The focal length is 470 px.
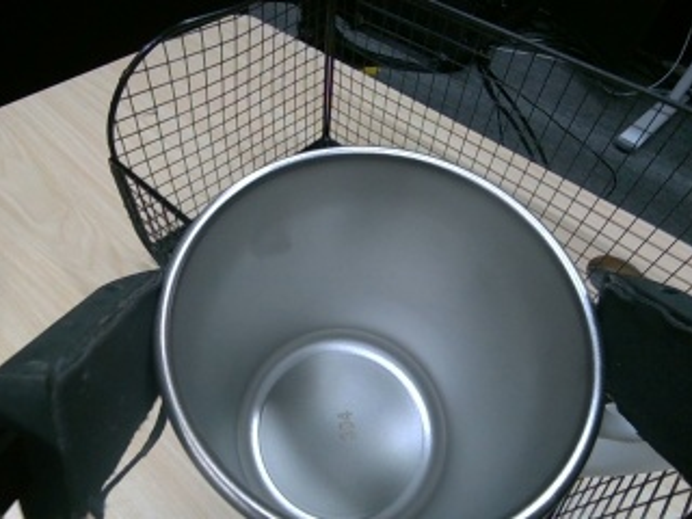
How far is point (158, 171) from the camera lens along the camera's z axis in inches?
16.32

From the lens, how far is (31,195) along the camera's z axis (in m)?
0.391

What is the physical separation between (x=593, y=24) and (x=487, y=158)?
1.454 metres

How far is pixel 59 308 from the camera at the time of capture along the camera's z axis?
0.329m

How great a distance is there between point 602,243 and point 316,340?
0.368 meters

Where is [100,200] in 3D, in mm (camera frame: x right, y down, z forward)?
(-208, -51, 394)

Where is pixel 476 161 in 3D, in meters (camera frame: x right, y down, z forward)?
(0.127, -0.096, 0.460)

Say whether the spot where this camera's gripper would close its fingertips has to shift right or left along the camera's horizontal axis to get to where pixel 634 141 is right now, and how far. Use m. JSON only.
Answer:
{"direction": "right", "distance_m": 0.884}

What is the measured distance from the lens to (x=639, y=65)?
1763 millimetres

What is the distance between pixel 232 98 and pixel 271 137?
0.081 metres

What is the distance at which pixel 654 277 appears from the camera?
38.8 centimetres

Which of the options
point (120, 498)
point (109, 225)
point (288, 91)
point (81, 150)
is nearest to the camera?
point (120, 498)

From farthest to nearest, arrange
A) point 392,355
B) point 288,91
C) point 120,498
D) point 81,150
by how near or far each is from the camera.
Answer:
point 288,91
point 81,150
point 120,498
point 392,355

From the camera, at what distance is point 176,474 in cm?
27.0

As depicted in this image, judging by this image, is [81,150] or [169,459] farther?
[81,150]

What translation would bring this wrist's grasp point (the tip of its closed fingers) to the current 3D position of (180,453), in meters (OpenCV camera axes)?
(-0.105, 0.109, 0.164)

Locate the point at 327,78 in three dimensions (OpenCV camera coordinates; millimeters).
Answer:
(-16, -156, 405)

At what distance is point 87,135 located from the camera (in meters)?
0.441

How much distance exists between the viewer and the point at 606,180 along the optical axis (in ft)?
4.521

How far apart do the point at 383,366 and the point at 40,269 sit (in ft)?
1.087

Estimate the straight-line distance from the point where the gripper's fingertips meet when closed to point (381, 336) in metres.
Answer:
0.016

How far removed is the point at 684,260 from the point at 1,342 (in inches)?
20.88

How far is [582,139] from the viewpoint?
58.38 inches

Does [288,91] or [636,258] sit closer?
[636,258]

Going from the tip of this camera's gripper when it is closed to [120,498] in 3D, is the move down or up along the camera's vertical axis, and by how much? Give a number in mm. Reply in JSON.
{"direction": "down", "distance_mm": 128}

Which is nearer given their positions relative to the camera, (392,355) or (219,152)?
(392,355)

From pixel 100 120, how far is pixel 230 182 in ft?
0.522
